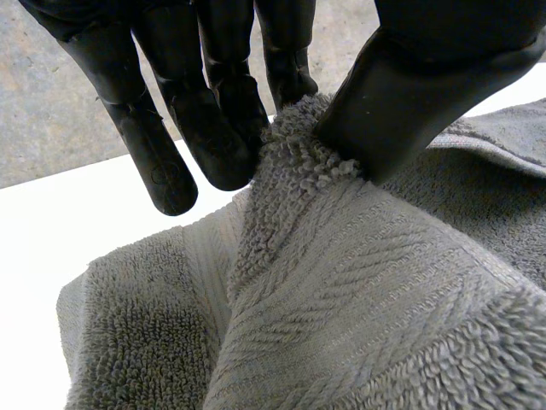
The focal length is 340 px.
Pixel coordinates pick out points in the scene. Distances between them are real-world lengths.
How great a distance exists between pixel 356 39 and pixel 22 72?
609 millimetres

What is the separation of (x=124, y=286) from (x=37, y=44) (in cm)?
51.6

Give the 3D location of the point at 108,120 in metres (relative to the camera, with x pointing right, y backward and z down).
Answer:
(-0.277, -0.559, -0.146)

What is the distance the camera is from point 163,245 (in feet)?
0.596

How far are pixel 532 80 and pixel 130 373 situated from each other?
2.210 feet

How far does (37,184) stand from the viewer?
48.0cm

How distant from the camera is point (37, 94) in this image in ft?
1.658

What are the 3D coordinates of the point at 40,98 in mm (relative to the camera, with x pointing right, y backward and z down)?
(-358, -509, -168)

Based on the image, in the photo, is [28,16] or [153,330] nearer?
[153,330]

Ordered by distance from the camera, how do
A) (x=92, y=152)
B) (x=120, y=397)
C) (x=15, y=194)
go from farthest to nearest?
(x=92, y=152) → (x=15, y=194) → (x=120, y=397)

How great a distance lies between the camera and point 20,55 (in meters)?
0.483

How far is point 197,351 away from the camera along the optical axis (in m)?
0.133

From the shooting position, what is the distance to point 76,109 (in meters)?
0.533

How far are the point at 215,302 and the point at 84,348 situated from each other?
53 millimetres

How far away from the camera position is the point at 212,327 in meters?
0.142

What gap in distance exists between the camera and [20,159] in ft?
1.714

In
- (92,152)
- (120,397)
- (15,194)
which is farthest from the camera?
(92,152)

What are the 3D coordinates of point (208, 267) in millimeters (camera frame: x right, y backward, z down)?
(-33, -169, 30)

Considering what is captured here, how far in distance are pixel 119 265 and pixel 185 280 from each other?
35 mm

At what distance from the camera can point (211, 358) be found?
0.433 feet

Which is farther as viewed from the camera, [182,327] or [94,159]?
[94,159]

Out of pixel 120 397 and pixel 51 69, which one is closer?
pixel 120 397

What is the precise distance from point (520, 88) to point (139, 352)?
24.01 inches
